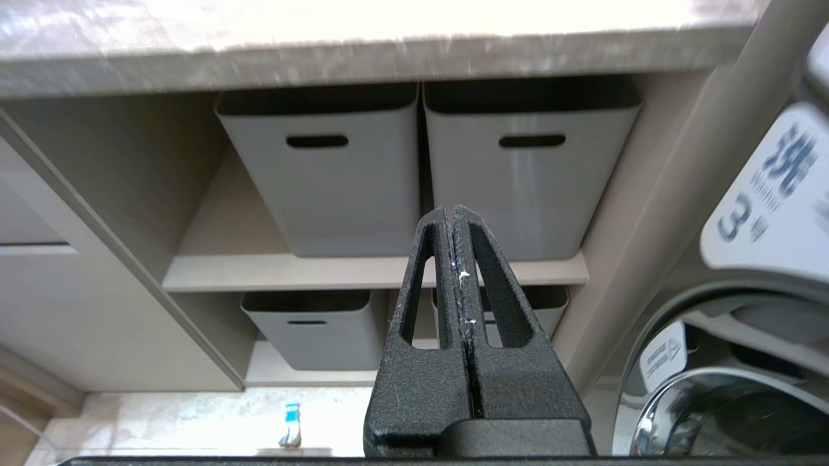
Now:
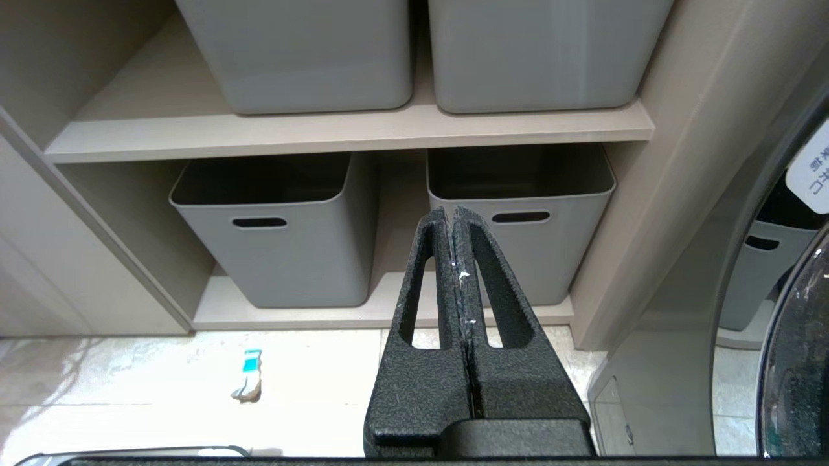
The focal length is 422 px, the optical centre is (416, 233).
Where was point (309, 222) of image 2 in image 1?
[344, 322]
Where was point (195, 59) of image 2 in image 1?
[256, 194]
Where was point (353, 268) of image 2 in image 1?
[375, 349]
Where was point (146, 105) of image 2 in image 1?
[226, 242]
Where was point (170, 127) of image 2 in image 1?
[248, 264]
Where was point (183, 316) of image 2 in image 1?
[237, 376]
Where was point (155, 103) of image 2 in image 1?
[233, 239]
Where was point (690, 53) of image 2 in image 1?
[605, 243]
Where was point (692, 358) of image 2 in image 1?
[607, 441]
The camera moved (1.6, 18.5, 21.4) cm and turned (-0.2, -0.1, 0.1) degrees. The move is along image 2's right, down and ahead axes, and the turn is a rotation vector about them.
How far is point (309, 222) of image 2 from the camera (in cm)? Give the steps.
Same point in image 1: (344, 322)
Lens distortion: small
Without the rotation = (344, 322) rotated by (0.2, 0.1, -0.1) degrees = (345, 321)
Disparity in y = 321 - 222 = 99 px
Pixels from centre = 321 - 233 = 88 px
Depth = (focal length · move down - pixels from centre · move ahead) / disparity = (422 · 18.5 - 88 · 21.4) / 99 = (7807 - 1883.2) / 99 = 5923.8 / 99 = 59.8 cm
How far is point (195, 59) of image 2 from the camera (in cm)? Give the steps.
Same point in image 1: (256, 194)
Lens distortion: small
Without the rotation = (256, 194) rotated by (0.2, 0.1, -0.1) degrees = (257, 193)
Disparity in y = 193 - 59 = 134 px
Pixels from centre = 193 - 233 = -40 px
Depth = (focal length · move down - pixels from centre · move ahead) / disparity = (422 · 18.5 - (-40) · 21.4) / 134 = (7807 - (-856)) / 134 = 8663 / 134 = 64.6 cm
